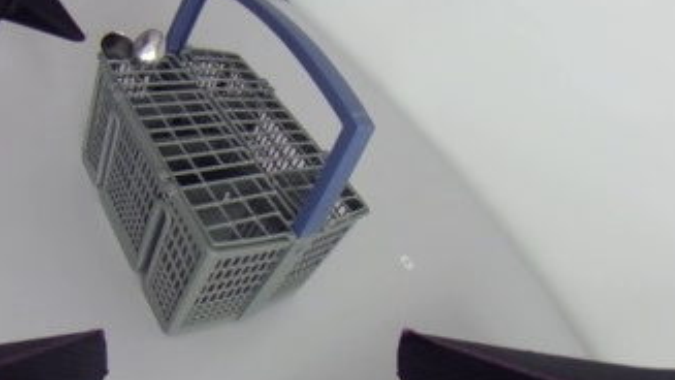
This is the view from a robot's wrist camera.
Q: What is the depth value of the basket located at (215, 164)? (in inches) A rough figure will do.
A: Seen from the camera, the basket located at (215, 164) lies at a depth of 13 in.
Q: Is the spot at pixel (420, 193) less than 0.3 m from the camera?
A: No
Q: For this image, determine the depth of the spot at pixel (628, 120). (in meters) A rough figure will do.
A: The camera sees the spot at pixel (628, 120) at a depth of 0.59 m.
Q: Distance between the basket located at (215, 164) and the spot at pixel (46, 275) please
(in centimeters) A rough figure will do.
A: As the crow flies, the basket located at (215, 164) to the spot at pixel (46, 275) is 16 cm.
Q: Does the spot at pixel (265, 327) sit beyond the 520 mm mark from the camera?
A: No
